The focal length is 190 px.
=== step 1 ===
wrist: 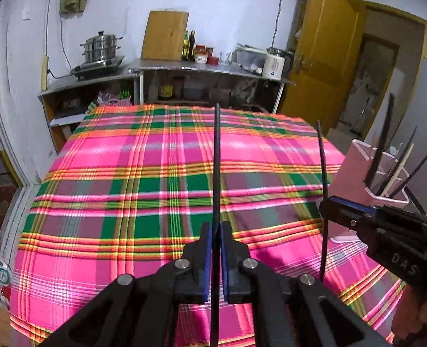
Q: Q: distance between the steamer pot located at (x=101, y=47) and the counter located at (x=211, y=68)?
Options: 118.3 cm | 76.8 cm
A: 76.8 cm
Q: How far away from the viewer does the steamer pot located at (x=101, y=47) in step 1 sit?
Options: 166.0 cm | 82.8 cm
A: 82.8 cm
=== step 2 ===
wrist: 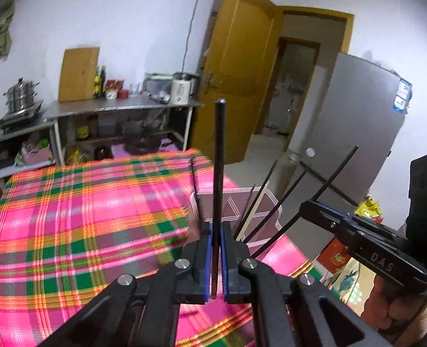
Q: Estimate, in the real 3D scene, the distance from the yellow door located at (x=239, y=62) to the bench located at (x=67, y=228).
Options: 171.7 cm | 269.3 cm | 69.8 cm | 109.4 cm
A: 171.7 cm
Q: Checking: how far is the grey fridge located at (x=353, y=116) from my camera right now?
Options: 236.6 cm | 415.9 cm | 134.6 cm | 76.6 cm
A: 76.6 cm
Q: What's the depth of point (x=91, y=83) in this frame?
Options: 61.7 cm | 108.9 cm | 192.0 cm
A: 108.9 cm
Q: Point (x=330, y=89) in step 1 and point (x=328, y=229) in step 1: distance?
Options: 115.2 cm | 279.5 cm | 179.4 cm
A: 179.4 cm
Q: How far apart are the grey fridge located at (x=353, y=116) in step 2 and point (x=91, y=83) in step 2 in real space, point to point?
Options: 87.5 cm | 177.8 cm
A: 177.8 cm
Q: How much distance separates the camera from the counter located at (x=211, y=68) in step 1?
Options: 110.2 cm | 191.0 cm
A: 110.2 cm
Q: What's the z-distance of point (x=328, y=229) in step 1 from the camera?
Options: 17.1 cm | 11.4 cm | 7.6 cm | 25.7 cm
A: 25.7 cm
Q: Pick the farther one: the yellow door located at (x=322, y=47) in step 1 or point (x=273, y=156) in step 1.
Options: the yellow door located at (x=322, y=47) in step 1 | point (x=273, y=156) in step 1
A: the yellow door located at (x=322, y=47) in step 1
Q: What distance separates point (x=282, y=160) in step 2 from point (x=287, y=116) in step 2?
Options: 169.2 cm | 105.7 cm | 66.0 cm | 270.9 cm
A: 169.2 cm
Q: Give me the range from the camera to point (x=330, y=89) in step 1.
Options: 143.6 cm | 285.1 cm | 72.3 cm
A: 143.6 cm
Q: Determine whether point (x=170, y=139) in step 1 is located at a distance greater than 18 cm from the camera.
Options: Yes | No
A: Yes
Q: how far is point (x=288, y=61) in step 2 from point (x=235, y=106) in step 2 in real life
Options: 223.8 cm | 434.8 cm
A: 223.8 cm
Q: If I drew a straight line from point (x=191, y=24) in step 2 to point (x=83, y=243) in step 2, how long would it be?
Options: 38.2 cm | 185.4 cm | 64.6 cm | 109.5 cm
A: 185.4 cm
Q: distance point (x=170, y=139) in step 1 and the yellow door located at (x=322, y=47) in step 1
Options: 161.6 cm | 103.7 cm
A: 161.6 cm
